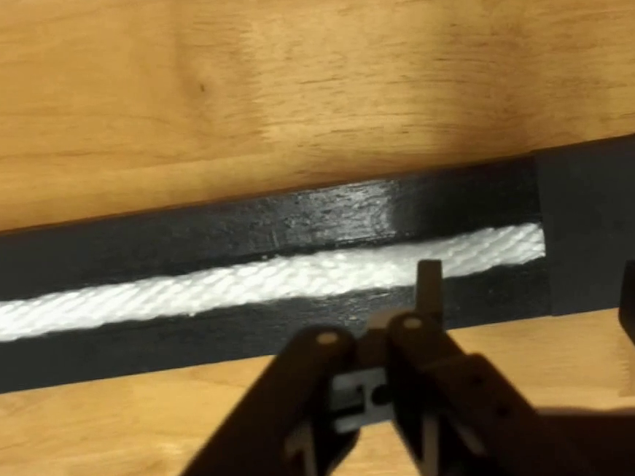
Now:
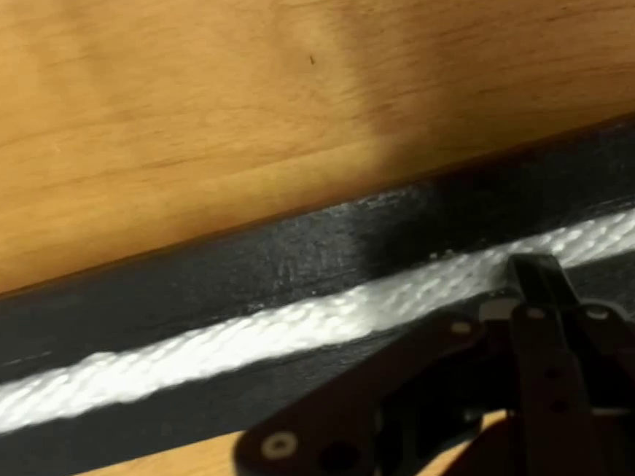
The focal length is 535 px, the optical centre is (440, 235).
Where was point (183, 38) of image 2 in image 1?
[103, 58]
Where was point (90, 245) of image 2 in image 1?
[3, 211]
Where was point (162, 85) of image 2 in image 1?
[82, 91]
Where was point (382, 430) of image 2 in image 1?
on the gripper
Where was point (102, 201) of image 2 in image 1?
[19, 176]
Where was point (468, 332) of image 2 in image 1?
on the gripper
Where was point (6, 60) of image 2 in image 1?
out of view
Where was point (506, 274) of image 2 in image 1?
moved
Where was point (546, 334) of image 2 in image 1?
on the gripper
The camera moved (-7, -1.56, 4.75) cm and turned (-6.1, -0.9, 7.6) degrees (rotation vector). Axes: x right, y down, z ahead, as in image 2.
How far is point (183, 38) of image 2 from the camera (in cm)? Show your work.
Match in image 1: (103, 58)
Lens distortion: small
With the camera's turn undone = (103, 58) rotated by (6.1, 0.9, -7.6) degrees = (78, 42)
Parallax in x = 78 - 183 = -105 px
Pixels from centre = 78 - 440 = -362 px
Depth = (focal length * move right - pixels from centre * move ahead) / parallax = (535 * (-7) - (-362) * 4.75) / (-105) = (-3745 - (-1719.5)) / (-105) = -2025.5 / (-105) = 19.3 cm
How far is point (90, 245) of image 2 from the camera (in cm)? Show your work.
Match in image 1: (3, 211)
Lens distortion: small
With the camera's turn undone = (3, 211) rotated by (6.1, 0.9, -7.6) degrees = (12, 212)
Parallax in x = 12 - 90 = -78 px
Pixels from centre = 12 - 440 = -428 px
Depth = (focal length * move right - pixels from centre * move ahead) / parallax = (535 * (-7) - (-428) * 4.75) / (-78) = (-3745 - (-2033)) / (-78) = -1712 / (-78) = 21.9 cm
